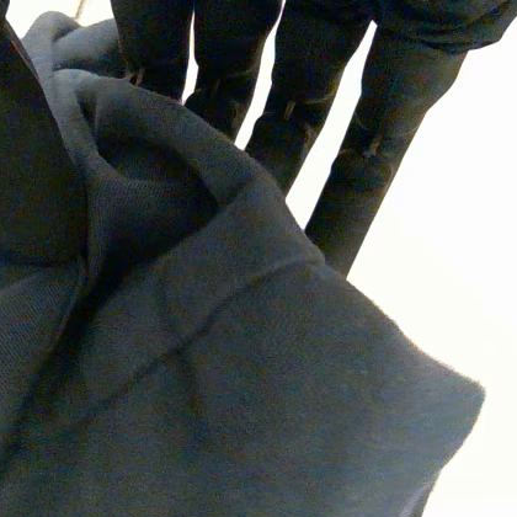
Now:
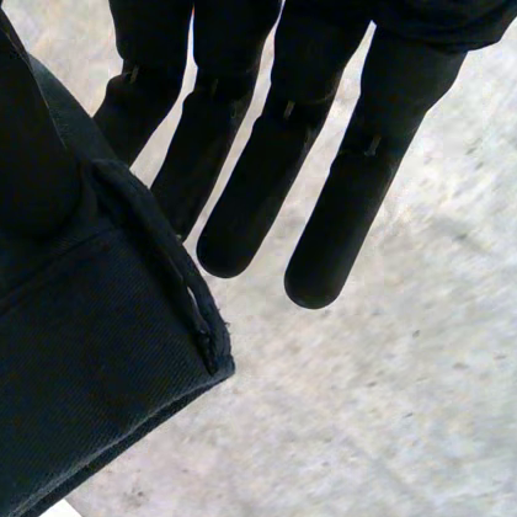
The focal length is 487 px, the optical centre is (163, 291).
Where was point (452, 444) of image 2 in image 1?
out of view
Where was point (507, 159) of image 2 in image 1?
out of view
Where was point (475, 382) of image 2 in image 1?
out of view
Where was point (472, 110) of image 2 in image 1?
out of view
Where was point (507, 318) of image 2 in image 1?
out of view
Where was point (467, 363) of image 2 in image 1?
out of view
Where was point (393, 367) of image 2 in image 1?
out of view
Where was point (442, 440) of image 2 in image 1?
out of view
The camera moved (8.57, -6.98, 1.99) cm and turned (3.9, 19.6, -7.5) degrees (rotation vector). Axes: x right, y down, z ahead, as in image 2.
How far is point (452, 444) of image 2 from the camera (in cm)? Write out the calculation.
Same point in image 1: out of view, so can't triangulate
Depth ≈ 53.3 cm
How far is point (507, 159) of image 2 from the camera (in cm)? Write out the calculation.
Same point in image 1: out of view, so can't triangulate
Depth ≈ 54.4 cm
